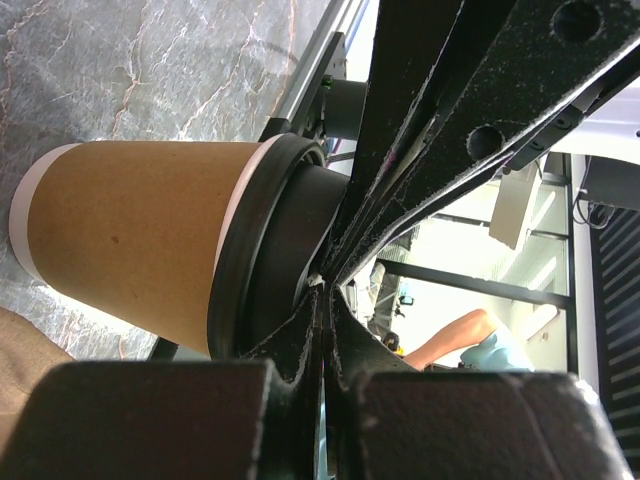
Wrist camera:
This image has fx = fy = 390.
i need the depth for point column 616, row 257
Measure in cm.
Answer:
351.4 centimeters
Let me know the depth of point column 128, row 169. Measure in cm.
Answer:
12.8 centimeters
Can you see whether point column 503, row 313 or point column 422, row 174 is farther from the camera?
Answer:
Point column 503, row 313
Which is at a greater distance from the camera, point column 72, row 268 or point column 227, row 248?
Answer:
Point column 72, row 268
